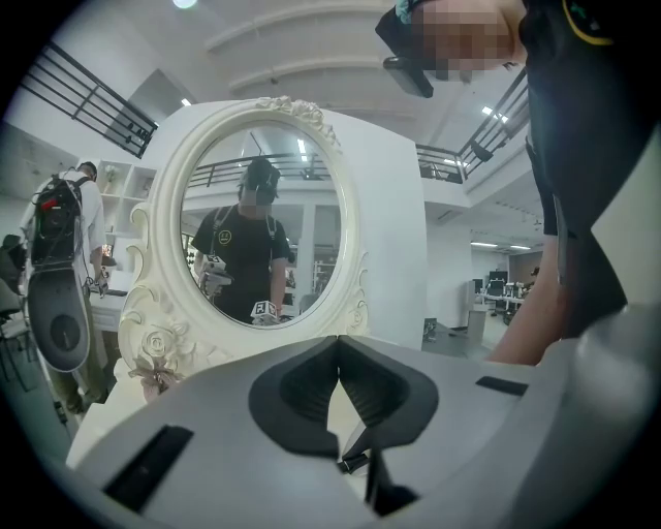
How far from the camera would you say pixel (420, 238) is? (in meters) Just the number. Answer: 0.848
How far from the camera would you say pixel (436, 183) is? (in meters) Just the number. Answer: 2.558
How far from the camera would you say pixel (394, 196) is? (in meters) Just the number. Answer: 0.851
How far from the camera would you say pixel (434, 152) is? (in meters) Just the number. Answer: 2.769
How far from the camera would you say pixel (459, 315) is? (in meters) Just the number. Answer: 3.497
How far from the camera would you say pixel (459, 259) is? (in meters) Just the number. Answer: 3.615
